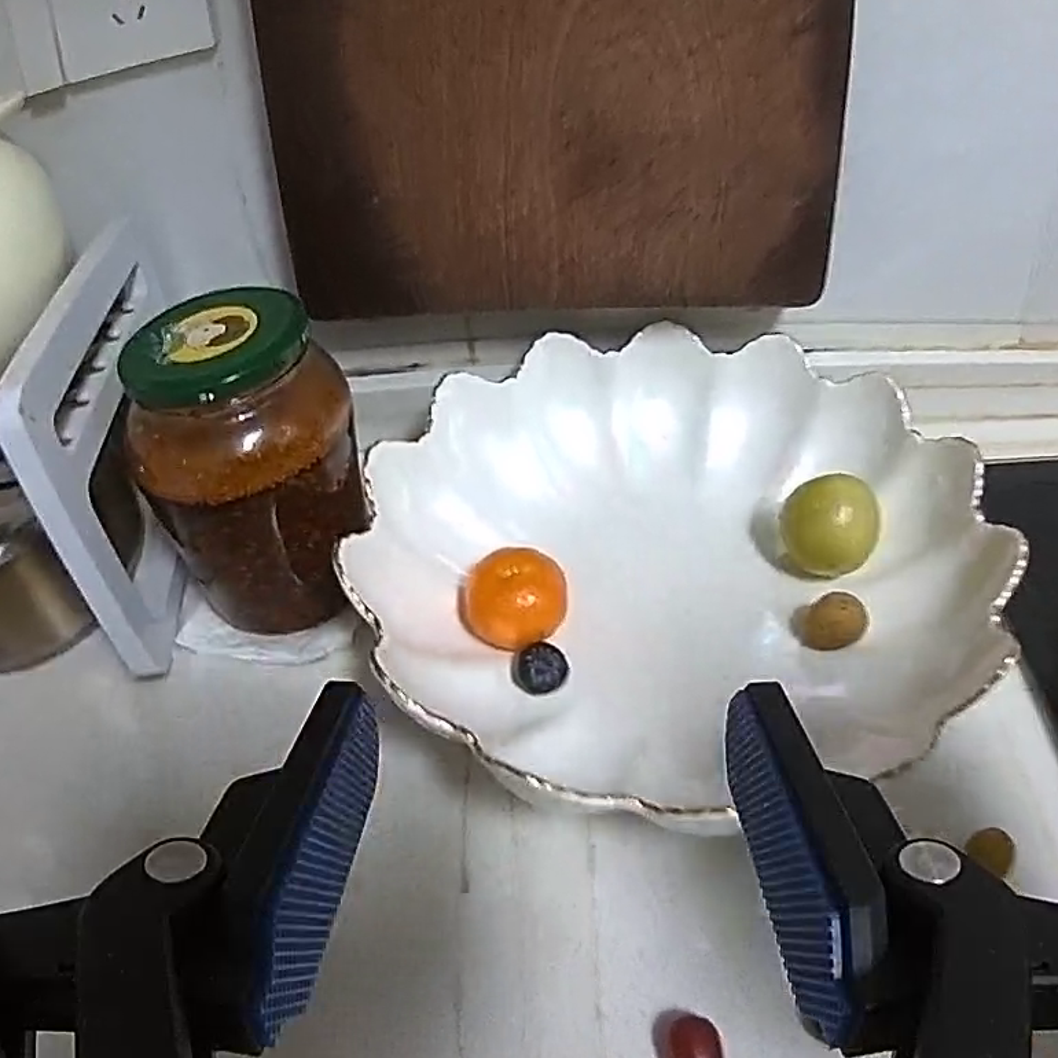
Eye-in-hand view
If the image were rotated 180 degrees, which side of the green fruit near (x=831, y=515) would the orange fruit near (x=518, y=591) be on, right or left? right
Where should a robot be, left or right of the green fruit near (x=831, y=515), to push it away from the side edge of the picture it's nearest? right
